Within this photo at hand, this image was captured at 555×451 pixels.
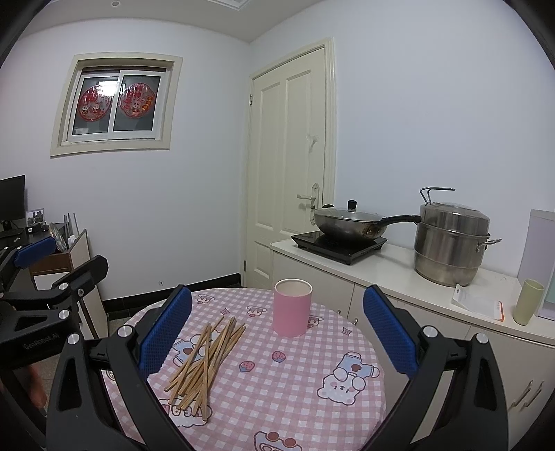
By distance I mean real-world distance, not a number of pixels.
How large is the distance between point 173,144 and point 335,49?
138.7 cm

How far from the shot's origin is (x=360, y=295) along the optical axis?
22.88 inches

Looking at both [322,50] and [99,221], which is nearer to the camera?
[322,50]

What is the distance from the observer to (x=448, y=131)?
0.649m

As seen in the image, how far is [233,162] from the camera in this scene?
1847mm

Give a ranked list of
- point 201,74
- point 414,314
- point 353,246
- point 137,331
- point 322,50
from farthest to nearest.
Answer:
point 201,74 → point 322,50 → point 353,246 → point 414,314 → point 137,331

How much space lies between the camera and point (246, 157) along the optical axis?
184.4cm

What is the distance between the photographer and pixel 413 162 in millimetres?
815

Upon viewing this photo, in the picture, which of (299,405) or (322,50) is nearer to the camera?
(299,405)

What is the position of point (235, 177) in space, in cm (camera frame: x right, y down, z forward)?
(-37.3, -43.7, 188.6)

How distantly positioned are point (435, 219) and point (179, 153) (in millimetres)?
1709

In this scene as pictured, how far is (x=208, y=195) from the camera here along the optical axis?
5.780ft

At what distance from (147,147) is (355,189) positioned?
149.2cm

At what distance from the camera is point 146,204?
1.440 m

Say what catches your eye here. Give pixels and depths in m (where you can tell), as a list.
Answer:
- chopsticks (208, 361): 0.323 m
- holder (292, 307): 0.409 m
- green cup (527, 302)
- white counter (399, 278): 0.577 m
- steel steamer pot (449, 243): 0.473 m

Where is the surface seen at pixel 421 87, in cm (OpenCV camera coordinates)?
(69.5, -66.4, 68.9)

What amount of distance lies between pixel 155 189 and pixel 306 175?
113.5 centimetres

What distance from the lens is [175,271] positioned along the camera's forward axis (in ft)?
5.517
